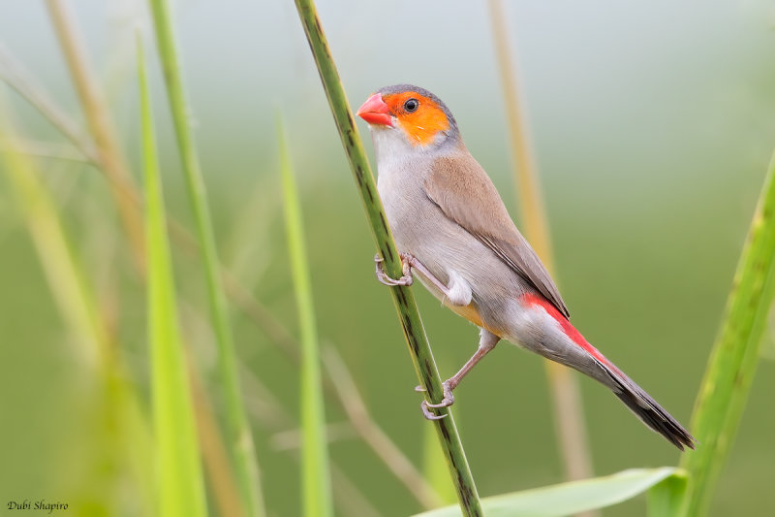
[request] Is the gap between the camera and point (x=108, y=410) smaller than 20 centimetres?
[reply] No.
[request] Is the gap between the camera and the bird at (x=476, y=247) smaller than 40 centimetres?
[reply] Yes.
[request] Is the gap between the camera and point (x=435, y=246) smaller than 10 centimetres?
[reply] No.
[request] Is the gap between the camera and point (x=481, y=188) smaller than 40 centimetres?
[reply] Yes.
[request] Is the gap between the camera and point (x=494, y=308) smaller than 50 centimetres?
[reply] Yes.
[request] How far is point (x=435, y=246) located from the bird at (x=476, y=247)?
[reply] approx 0.4 inches
